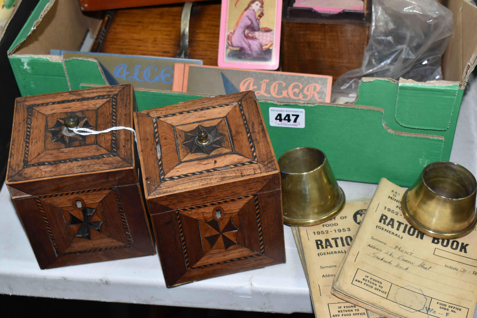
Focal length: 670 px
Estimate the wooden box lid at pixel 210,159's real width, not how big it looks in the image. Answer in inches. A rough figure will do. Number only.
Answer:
4
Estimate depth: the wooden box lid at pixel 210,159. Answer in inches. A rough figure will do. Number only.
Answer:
21
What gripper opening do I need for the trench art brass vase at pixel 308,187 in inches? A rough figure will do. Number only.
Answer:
2
